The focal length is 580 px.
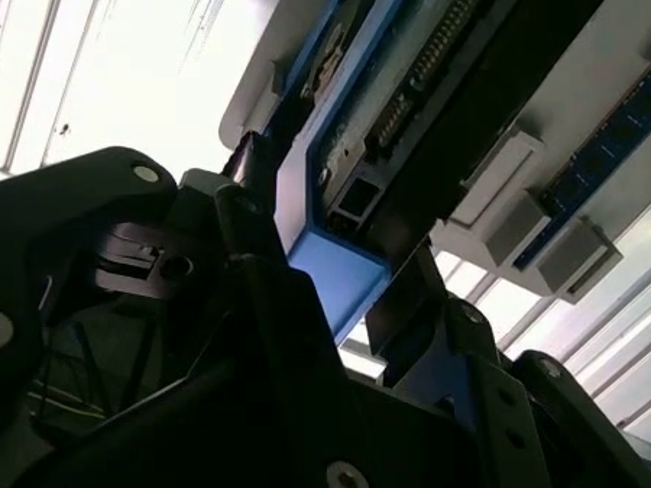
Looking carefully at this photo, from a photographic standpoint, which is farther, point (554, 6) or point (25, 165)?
point (25, 165)

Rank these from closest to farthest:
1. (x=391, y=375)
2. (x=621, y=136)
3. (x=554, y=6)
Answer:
(x=554, y=6)
(x=391, y=375)
(x=621, y=136)

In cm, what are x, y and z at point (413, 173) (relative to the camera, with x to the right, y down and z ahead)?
(1.7, -1.4, 11.5)

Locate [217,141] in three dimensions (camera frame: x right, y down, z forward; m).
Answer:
(-0.053, -0.050, 0.276)

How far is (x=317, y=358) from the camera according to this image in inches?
3.24

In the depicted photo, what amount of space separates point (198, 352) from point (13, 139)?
0.228 metres

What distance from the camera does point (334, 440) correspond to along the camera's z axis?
0.070 meters

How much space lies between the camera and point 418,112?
10.9cm

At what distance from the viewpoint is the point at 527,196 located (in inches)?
11.23

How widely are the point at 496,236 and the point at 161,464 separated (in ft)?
0.832

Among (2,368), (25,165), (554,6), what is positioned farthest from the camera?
(25,165)

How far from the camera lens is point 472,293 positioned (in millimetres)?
337

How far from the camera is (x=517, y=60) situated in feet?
0.332

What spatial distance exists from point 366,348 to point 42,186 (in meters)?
0.287

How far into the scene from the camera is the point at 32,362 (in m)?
0.063

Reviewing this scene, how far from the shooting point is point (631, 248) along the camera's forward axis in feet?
1.059

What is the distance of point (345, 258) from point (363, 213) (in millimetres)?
10

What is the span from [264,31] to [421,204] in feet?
0.524

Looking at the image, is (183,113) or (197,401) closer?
(197,401)

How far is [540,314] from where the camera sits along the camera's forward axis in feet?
1.142

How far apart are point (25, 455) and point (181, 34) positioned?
0.221 metres

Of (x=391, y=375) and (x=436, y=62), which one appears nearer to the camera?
(x=436, y=62)

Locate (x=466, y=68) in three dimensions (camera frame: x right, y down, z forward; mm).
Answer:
(25, -31, 103)
